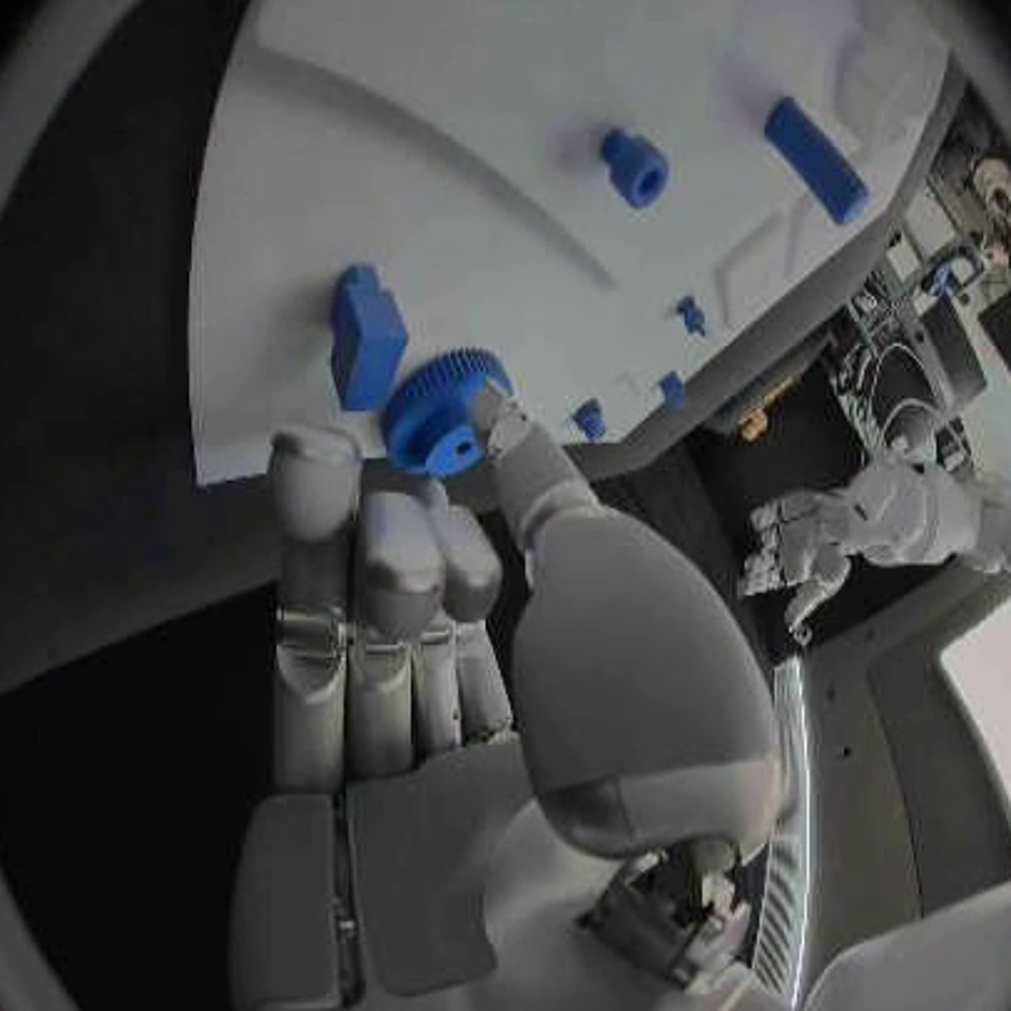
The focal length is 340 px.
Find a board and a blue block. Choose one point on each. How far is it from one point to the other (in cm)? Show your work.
Board: pixel (504, 175), depth ≈ 6.7 cm
Blue block: pixel (367, 334), depth ≈ 6.3 cm
Difference in the image plane ≈ 5.0 cm
Depth difference = 6.7 − 6.3 = 0.4 cm
Straight-line distance = √(difference in the image plane² + depth difference²) = √(5.0² + 0.4²) = 5.0 cm
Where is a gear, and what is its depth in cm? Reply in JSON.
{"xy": [444, 409], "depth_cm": 12.7}
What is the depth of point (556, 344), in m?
0.153
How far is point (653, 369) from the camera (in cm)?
24.2
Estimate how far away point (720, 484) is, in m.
2.529
